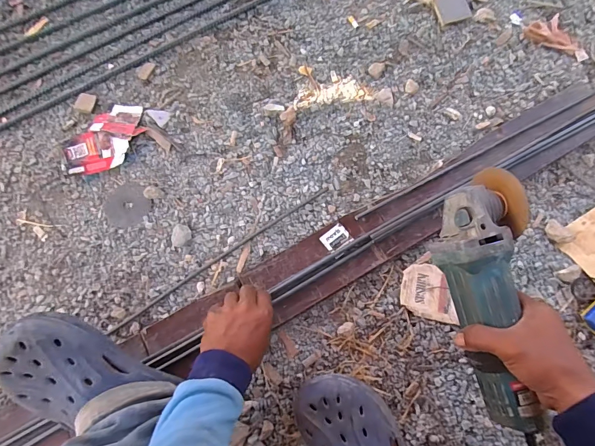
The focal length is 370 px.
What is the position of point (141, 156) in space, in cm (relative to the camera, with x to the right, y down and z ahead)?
(-26.1, -11.0, 61.2)

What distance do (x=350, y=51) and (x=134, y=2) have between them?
1.408 ft

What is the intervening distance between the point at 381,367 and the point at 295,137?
15.14 inches

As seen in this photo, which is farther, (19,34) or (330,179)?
(19,34)

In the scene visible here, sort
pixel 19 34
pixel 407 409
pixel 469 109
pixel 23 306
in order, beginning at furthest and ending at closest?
pixel 19 34 > pixel 469 109 > pixel 23 306 > pixel 407 409

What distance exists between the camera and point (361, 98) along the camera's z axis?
25.24 inches

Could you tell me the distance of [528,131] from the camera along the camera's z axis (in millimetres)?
592

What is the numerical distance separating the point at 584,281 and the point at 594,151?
0.741 feet

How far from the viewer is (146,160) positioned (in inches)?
24.07

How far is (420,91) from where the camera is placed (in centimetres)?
64.3

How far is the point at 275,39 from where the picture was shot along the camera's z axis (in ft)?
2.233

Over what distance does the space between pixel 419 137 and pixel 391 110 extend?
67mm

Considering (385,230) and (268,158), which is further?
(268,158)

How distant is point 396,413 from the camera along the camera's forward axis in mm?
498

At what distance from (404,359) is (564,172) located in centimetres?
40.1

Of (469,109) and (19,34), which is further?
(19,34)

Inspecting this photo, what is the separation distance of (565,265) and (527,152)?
0.182m

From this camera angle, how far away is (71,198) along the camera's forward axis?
600 mm

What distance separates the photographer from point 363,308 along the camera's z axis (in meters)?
0.535

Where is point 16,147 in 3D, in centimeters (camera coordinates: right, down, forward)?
(-47.9, -13.0, 62.5)

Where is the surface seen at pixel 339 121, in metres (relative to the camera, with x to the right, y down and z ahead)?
(0.072, -0.174, 0.632)

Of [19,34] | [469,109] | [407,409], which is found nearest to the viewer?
[407,409]

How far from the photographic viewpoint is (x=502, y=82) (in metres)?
0.646
